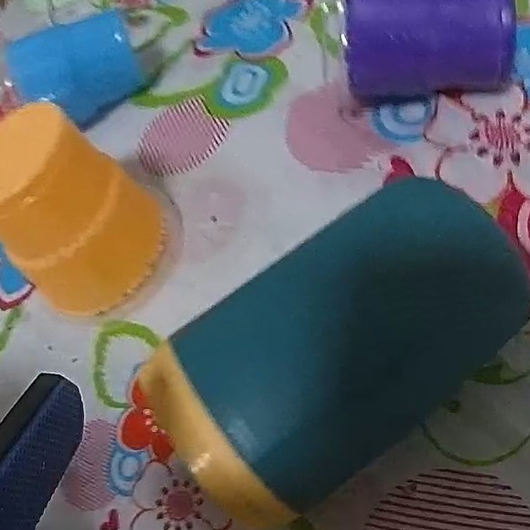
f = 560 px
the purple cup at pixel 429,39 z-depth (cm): 22
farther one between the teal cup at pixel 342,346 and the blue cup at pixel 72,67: blue cup
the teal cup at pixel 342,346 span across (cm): 6
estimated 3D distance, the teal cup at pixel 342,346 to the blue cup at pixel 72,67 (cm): 23
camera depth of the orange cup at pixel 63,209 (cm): 19
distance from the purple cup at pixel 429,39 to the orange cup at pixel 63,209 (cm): 16
